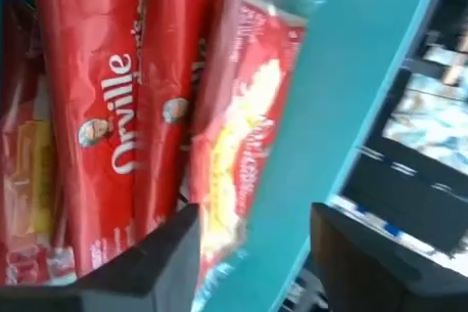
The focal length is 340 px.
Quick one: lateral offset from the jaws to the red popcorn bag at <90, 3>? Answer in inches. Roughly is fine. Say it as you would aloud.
Two inches left
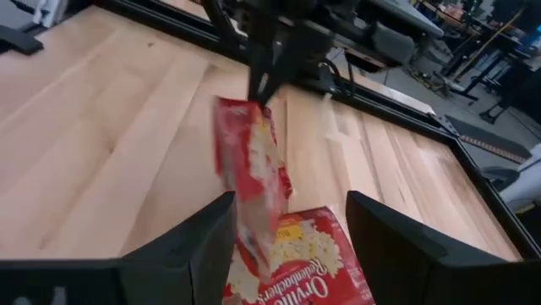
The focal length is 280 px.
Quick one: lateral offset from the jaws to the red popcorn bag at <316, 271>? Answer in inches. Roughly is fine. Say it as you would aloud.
One inch right
